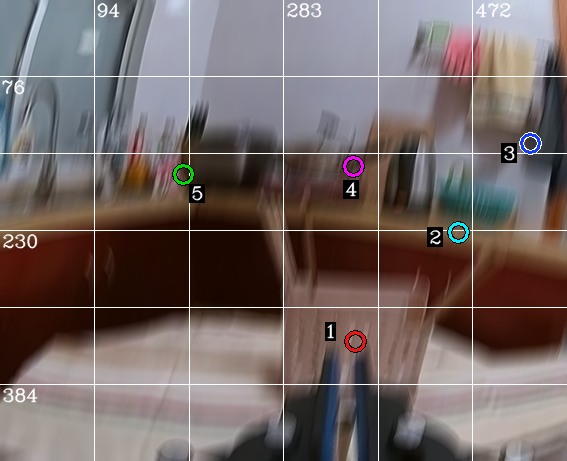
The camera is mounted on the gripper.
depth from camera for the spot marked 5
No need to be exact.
About 1303 millimeters
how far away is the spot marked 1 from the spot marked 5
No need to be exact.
About 1103 millimeters
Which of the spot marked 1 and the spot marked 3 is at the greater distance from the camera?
The spot marked 3
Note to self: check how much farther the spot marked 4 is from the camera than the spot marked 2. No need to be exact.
About 380 millimeters
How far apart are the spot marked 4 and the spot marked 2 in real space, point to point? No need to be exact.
About 465 millimeters
